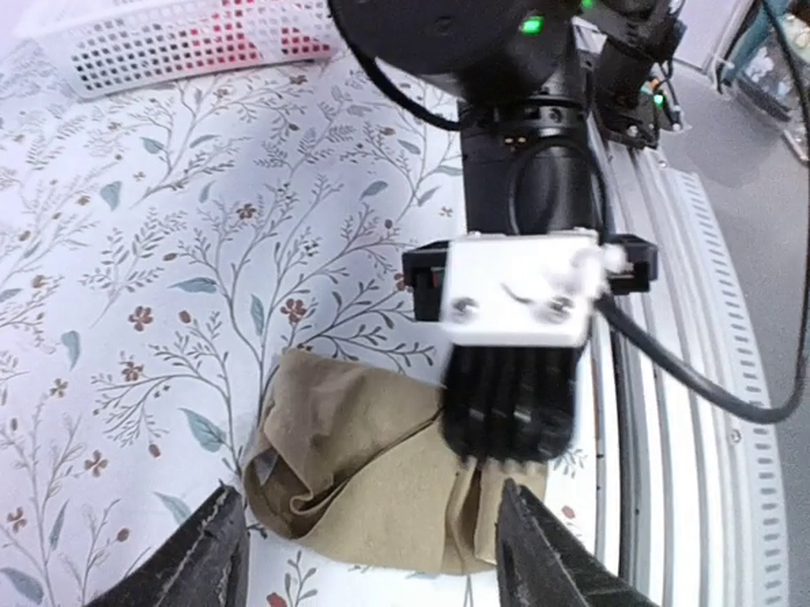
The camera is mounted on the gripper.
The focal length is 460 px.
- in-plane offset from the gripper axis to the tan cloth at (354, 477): left by 0.008 meters; down by 0.085 meters
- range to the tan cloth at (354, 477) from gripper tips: 0.117 meters
